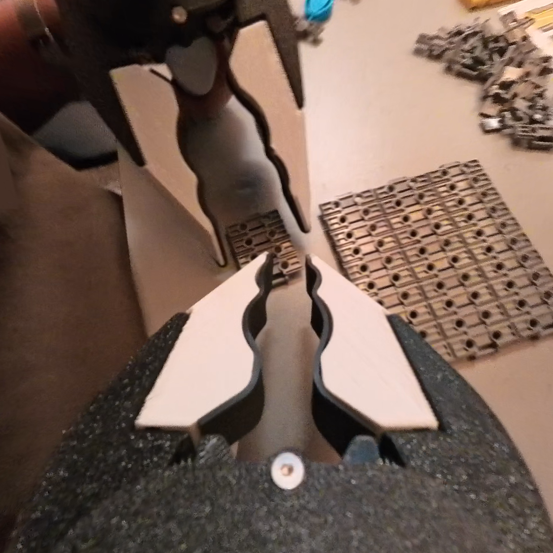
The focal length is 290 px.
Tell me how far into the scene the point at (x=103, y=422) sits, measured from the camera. about 6.5 centimetres
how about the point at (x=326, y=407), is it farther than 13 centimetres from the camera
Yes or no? no
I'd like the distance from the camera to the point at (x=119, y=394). about 7.1 centimetres
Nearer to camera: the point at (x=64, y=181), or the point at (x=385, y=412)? the point at (x=385, y=412)
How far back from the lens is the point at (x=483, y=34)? about 22.9 centimetres
